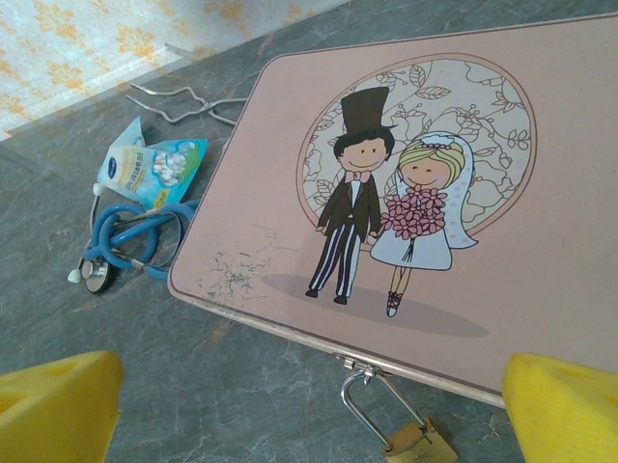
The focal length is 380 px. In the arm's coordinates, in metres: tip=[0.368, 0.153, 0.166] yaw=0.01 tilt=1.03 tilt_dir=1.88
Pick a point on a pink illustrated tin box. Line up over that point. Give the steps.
Pink illustrated tin box: at (240, 240)
Where the gripper would land: (429, 405)
Gap right in the picture ≈ -0.073 m
Gap up in the picture ≈ 0.080 m
Picture right, in the arm's axes = (cos(yaw), sin(yaw)) = (cos(0.01), sin(0.01)) = (1.000, 0.010)
Picture up, in the arm's axes = (-sin(yaw), cos(yaw)) = (-0.010, 1.000)
Move = gap right × picture right + gap up × picture up = -0.073 × (1.000, 0.010) + 0.080 × (-0.010, 1.000) = (-0.074, 0.079) m
Goal = tip + move = (0.368, 0.153) + (-0.074, 0.079) = (0.294, 0.232) m
Distance to move = √((-0.074)² + 0.079²) = 0.108 m
Already lined up (within 0.02 m)? 0.108 ≥ 0.02, so no
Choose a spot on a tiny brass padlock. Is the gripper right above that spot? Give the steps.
Tiny brass padlock: at (417, 447)
Where the gripper would land: (429, 405)
Gap right in the picture ≈ -0.004 m
Gap up in the picture ≈ -0.020 m
Picture right, in the arm's axes = (cos(yaw), sin(yaw)) = (cos(0.01), sin(0.01)) = (1.000, 0.010)
Picture up, in the arm's axes = (-sin(yaw), cos(yaw)) = (-0.010, 1.000)
Move = gap right × picture right + gap up × picture up = -0.004 × (1.000, 0.010) + (-0.020) × (-0.010, 1.000) = (-0.004, -0.020) m
Goal = tip + move = (0.368, 0.153) + (-0.004, -0.020) = (0.364, 0.133) m
Distance to move = √((-0.004)² + (-0.020)²) = 0.02040 m
Lined up (within 0.02 m)? 0.02040 ≥ 0.02, so no
